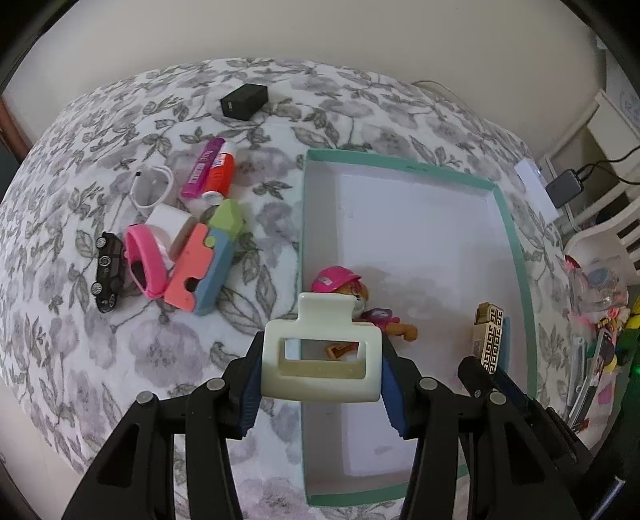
1. Looking at this photo, is the spot at pixel (352, 269) farther from the camera than the spot at pixel (454, 104)? Answer in JSON.
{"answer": false}
2. Which of the teal-rimmed white tray seen at (516, 256) and the spot at pixel (336, 363) is at the greater distance from the camera? Answer in JSON.
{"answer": "teal-rimmed white tray seen at (516, 256)"}
3. Who's closer to the camera, the spot at pixel (303, 229) or the spot at pixel (141, 165)? Answer in JSON.
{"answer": "spot at pixel (303, 229)"}
4. what is distance of the spot at pixel (388, 105) to the camera
[mm] No need to be exact. Answer in JSON.
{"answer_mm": 297}
5. What distance is there between the spot at pixel (454, 104) and the teal-rimmed white tray seen at (516, 256) in mm? No need to be exact. Answer in JSON.
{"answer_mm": 336}
6. Need depth of the spot at pixel (498, 117) from the camera. [mm] No need to be exact. Answer in JSON.
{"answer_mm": 349}
